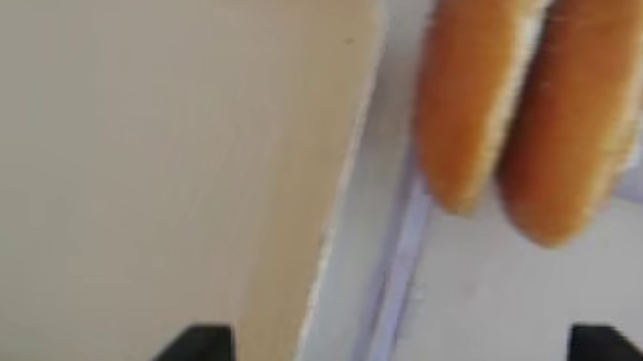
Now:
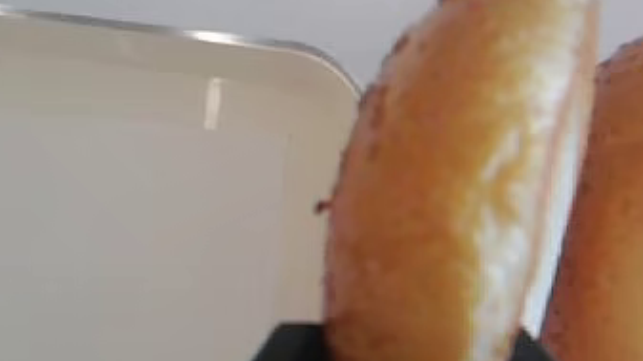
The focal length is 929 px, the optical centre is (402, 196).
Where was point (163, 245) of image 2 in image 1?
[204, 94]
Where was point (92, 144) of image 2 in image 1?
[157, 6]
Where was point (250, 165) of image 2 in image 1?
[285, 41]
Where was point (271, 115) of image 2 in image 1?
[307, 4]
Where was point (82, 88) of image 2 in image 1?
out of view
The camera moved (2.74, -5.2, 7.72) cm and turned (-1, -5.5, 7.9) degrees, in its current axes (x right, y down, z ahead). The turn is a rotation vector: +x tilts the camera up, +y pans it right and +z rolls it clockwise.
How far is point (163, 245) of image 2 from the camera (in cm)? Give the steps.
Match in image 1: (204, 94)
Lens distortion: small
Corrected for the turn = (204, 94) rotated by (1, 5.5, -7.9) degrees = (282, 101)
Shift in y = 101 − 245 = -144 px
Pixels from centre = 101 − 196 = -95 px
Depth = (focal length × move down − pixels from centre × move ahead) / shift = (929 × (-5.2) − (-95) × 7.72) / (-144) = (-4830.8 − (-733.4)) / (-144) = -4097.4 / (-144) = 28.5 cm
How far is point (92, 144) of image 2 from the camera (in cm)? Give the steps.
Match in image 1: (157, 6)
Lens distortion: small
Corrected for the turn = (157, 6) rotated by (1, 5.5, -7.9) degrees = (225, 22)
Shift in x = 225 − 92 = 133 px
Pixels from centre = 225 − 402 = -177 px
Depth = (focal length × move right − pixels from centre × move ahead) / shift = (929 × 2.74 − (-177) × 7.72) / 133 = (2545.46 − (-1366.44)) / 133 = 3911.9 / 133 = 29.4 cm
